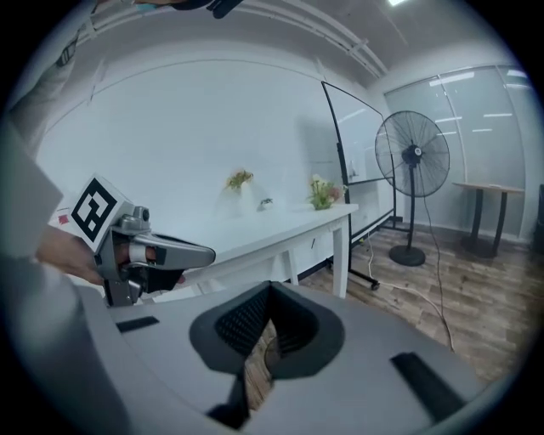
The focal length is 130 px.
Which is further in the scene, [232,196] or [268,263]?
[268,263]

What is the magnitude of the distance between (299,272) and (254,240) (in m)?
1.011

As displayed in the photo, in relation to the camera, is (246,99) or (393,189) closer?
(246,99)

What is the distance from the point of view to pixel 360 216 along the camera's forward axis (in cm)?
149.9

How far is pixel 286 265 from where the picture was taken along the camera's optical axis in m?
1.092

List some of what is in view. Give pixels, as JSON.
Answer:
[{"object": "standing fan", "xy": [412, 157]}]

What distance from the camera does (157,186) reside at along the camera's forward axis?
0.645 metres

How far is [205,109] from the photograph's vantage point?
0.695 m

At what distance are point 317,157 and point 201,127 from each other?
3.261ft

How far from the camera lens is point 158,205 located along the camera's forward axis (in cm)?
65.9

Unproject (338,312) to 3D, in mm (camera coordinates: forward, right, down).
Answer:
(61, 38, 56)

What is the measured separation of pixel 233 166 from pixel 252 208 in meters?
0.331

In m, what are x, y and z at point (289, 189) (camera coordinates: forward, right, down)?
(1.019, 0.125, -0.223)

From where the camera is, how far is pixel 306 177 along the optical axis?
1077 millimetres

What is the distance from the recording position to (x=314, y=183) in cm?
52.1

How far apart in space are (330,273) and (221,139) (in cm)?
149.7

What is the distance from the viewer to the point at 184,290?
0.755 meters

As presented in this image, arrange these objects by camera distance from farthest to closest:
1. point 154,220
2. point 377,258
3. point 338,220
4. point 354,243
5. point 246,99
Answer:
point 354,243
point 377,258
point 246,99
point 154,220
point 338,220
